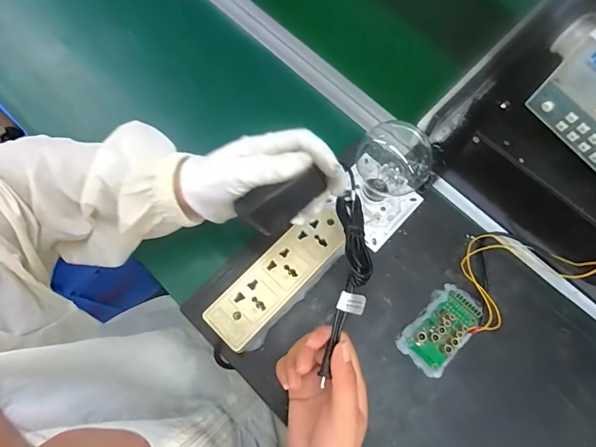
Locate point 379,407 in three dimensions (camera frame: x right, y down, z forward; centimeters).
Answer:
(8.0, 18.0, 38.0)

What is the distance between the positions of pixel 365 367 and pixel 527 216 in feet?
1.06

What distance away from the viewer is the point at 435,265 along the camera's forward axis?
1.408 ft

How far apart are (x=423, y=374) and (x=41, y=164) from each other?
1.378 feet

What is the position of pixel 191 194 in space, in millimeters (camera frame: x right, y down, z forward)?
(-86, -23, 319)

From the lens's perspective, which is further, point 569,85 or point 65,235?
point 65,235

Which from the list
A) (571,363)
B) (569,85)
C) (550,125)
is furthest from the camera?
(571,363)

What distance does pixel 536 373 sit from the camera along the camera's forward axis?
0.39 m

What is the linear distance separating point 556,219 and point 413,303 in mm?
252

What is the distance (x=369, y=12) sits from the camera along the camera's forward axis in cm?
97.0

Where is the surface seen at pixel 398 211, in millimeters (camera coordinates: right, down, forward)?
(116, -14, 444)

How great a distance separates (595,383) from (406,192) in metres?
0.28

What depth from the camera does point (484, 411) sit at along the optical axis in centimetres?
37.8

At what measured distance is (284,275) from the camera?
1.304ft

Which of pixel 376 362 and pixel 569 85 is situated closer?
pixel 569 85

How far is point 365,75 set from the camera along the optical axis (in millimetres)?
1071

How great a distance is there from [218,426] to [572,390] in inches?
13.98

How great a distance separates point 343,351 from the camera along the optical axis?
0.30 meters

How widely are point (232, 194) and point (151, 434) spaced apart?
0.18m

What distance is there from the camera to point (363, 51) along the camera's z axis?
1036 millimetres

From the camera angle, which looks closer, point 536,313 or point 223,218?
point 223,218

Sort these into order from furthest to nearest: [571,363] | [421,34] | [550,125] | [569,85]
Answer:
[421,34] → [571,363] → [550,125] → [569,85]

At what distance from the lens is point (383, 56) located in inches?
40.63
